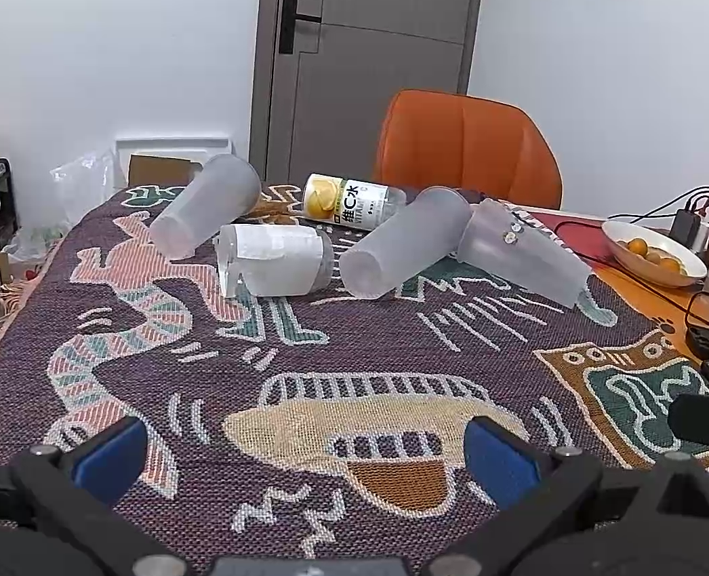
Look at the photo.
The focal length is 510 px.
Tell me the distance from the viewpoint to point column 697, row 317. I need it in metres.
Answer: Somewhere near 0.563 metres.
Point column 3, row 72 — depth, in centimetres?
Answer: Around 139.4 centimetres.
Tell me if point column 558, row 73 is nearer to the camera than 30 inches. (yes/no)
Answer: No.
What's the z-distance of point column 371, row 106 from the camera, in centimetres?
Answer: It's about 184.2 centimetres away.
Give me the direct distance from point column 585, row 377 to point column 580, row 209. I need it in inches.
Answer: Roughly 41.4 inches in a straight line.
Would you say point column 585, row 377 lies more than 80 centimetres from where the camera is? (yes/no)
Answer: No.
